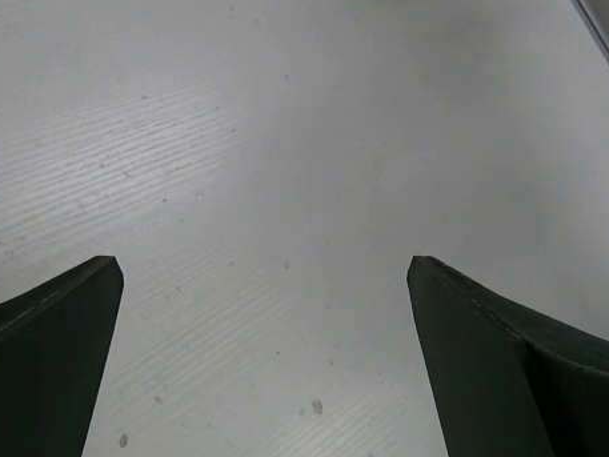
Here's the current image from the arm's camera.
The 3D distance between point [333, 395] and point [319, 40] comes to twenty-four centimetres.
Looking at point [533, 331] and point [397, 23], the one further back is point [397, 23].
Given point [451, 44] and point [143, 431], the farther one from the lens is point [451, 44].
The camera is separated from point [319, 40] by thirty-seven centimetres.
